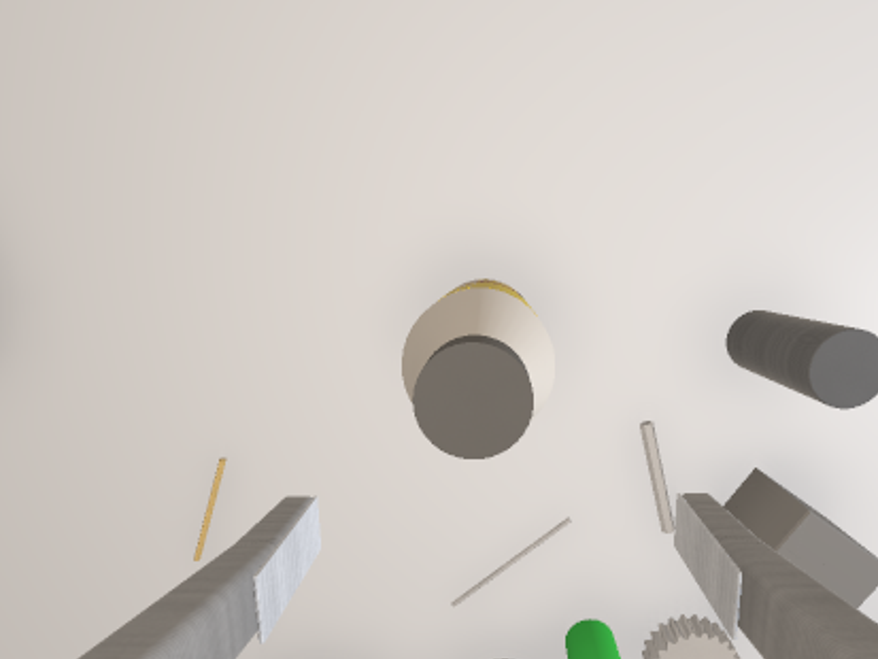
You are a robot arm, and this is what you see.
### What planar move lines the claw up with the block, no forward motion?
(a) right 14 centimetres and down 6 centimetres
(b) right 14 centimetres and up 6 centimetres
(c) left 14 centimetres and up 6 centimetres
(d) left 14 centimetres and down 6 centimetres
a

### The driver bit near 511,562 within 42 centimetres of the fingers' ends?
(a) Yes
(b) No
a

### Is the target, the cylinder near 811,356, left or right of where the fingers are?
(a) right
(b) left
a

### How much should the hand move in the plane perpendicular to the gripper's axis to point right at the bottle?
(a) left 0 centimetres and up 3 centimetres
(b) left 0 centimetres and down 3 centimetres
a

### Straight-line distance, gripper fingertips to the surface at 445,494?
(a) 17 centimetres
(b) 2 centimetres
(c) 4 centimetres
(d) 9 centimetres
a

